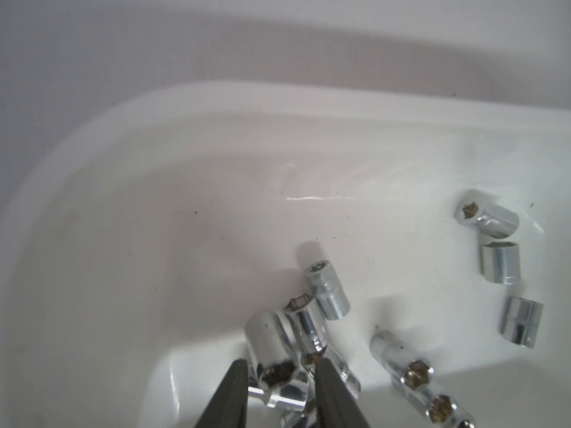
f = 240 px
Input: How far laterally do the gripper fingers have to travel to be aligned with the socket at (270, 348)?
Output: 0.2 cm right
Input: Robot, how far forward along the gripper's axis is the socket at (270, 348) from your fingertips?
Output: about 1.1 cm
